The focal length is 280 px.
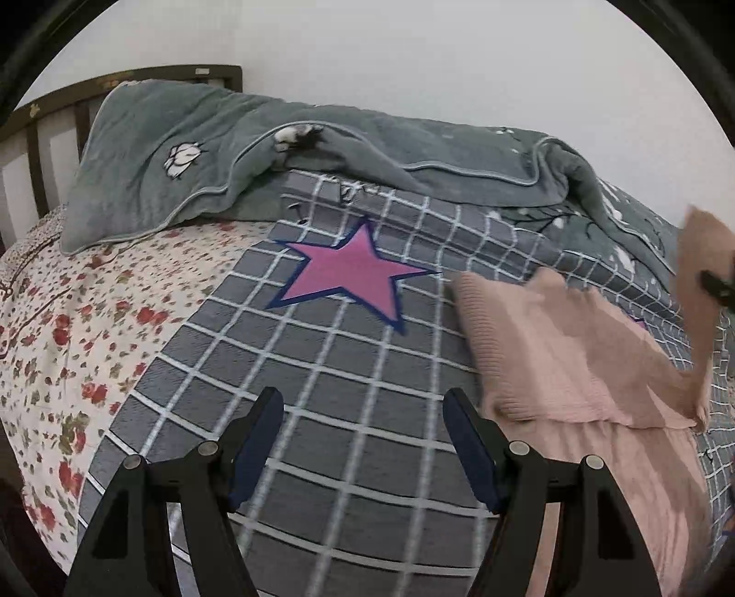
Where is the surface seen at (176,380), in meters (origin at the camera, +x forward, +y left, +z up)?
(0.170, 0.135, -0.044)

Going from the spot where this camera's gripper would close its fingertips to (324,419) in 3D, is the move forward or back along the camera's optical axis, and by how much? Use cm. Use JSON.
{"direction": "forward", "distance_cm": 3.6}

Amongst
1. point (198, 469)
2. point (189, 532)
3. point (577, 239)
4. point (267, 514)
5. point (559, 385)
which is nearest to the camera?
point (189, 532)

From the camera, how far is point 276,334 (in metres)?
0.22

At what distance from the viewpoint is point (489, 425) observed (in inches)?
3.25

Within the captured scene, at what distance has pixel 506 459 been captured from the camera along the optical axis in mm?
68

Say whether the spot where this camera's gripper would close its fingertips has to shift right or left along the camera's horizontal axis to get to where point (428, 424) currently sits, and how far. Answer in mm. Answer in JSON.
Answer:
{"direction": "right", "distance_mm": 43}

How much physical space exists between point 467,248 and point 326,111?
33.9 centimetres

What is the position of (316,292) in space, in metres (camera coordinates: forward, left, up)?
(0.256, 0.043, 0.024)

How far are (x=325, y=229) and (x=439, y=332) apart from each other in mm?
197

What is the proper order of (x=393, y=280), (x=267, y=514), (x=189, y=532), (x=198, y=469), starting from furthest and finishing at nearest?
1. (x=393, y=280)
2. (x=267, y=514)
3. (x=198, y=469)
4. (x=189, y=532)

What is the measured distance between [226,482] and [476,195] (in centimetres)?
40.1

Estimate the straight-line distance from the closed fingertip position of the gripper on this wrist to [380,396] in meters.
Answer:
0.06

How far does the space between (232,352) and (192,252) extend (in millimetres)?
195

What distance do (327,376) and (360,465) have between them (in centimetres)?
6.8

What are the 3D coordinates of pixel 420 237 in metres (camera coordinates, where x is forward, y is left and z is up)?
(0.334, -0.070, 0.101)

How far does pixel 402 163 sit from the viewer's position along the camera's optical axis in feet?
1.09

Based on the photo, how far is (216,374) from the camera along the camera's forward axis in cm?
18.0

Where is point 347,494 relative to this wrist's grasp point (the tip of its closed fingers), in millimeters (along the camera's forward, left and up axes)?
(2, 8, -60)

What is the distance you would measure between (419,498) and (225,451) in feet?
0.37

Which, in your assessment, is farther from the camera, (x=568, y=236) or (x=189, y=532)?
(x=568, y=236)

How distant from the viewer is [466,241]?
0.33 metres

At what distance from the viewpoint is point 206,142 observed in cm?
34.1

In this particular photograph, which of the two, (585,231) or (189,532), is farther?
(585,231)

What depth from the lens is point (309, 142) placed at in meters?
0.30

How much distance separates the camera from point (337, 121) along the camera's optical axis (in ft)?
1.21

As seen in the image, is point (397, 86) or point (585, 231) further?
point (397, 86)
